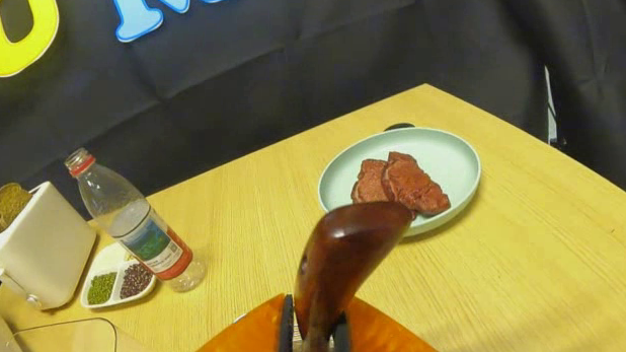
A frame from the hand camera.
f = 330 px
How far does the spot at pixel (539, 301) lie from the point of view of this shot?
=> About 19.9 centimeters.
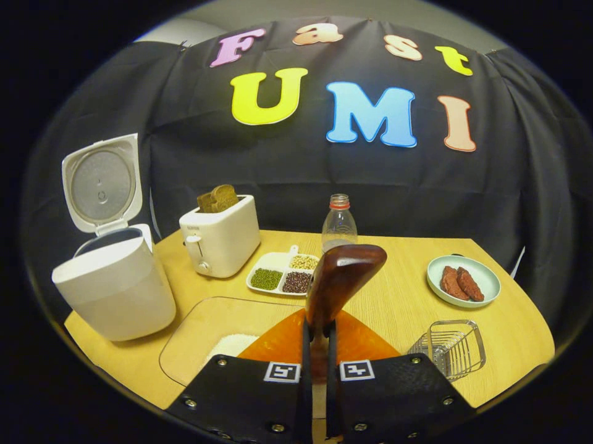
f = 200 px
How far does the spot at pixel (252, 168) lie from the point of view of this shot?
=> About 75.5 centimeters.
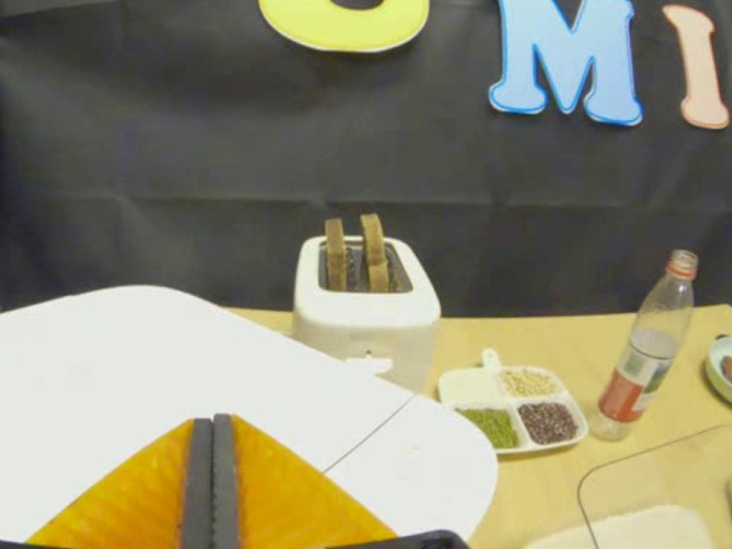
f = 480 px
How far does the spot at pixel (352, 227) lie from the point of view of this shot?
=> About 82.4 centimeters.
